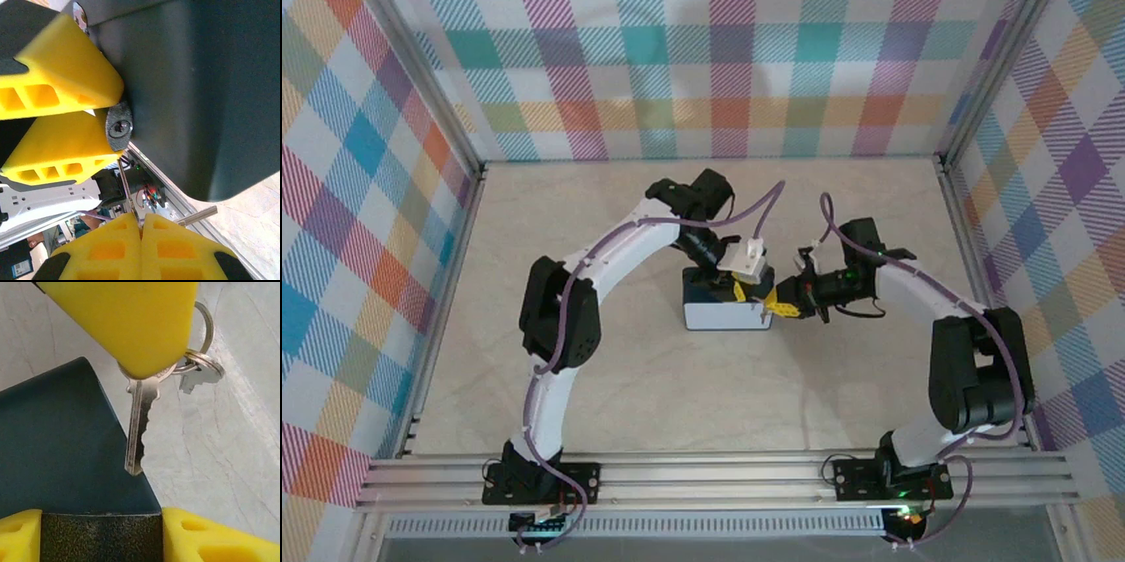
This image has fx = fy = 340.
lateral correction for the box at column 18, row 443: left
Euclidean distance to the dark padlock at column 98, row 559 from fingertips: 0.010 metres
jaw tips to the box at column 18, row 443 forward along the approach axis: 0.020 metres
